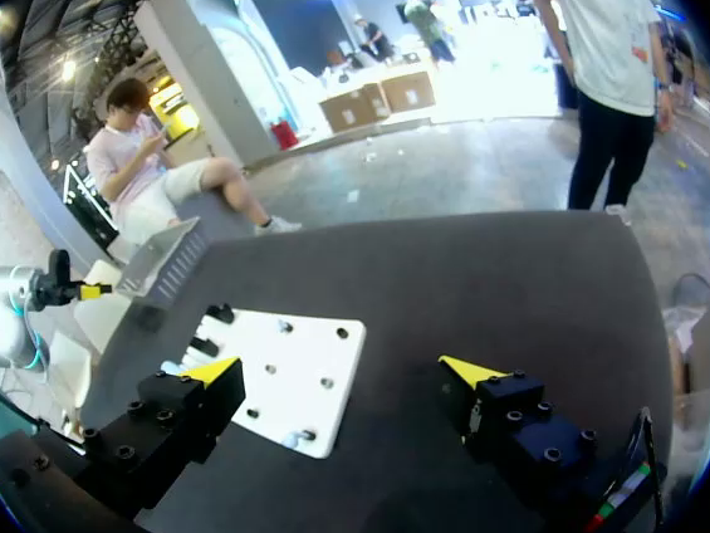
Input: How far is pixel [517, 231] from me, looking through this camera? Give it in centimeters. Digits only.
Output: 30.4
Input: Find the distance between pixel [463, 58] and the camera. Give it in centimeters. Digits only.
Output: 249.9
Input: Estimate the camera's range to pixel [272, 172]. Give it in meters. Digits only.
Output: 3.080
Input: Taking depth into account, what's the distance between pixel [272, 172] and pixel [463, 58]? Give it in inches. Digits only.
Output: 117.8
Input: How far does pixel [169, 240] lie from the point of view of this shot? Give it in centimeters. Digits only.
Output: 67.3
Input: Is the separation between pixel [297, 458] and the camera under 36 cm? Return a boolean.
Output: True
